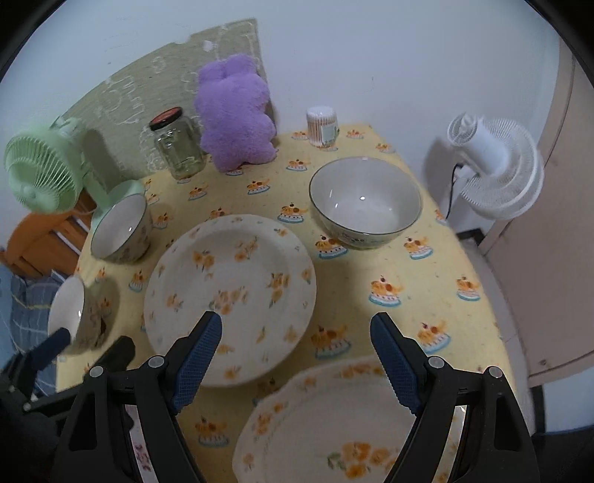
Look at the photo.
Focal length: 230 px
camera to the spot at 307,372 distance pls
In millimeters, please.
173 mm
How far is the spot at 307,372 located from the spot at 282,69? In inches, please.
19.4 in
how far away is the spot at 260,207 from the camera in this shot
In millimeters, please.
335 mm
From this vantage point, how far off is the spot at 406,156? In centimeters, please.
55.6 cm
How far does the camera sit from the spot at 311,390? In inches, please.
6.8 in
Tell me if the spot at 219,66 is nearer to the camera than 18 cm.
no
